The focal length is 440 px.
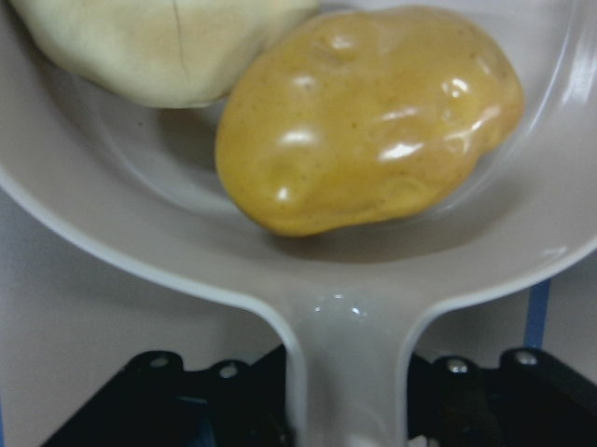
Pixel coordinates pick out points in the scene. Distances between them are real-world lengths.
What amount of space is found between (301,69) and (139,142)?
78mm

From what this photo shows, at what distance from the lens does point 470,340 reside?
0.684ft

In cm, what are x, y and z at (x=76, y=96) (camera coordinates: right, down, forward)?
(-7.8, -4.3, 14.8)

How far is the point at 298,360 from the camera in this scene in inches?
3.83

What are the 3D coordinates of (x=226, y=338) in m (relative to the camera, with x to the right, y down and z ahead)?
(-0.034, 0.050, 0.186)

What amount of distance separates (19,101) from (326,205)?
94mm

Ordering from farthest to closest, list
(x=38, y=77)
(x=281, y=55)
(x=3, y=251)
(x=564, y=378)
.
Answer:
(x=3, y=251), (x=38, y=77), (x=281, y=55), (x=564, y=378)

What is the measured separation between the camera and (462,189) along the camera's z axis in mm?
176

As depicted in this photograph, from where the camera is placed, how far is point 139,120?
0.516 ft

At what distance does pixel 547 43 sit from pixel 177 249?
162 mm

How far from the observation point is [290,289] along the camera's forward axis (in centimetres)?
11.5

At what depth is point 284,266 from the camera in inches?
5.86

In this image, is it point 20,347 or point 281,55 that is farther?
point 20,347

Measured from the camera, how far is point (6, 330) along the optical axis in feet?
0.568

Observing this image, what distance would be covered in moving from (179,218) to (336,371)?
3.51 inches

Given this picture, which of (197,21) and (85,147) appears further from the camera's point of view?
(85,147)

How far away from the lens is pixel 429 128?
112 millimetres

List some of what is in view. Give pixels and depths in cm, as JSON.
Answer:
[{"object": "handle", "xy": [350, 372], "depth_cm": 10.2}]
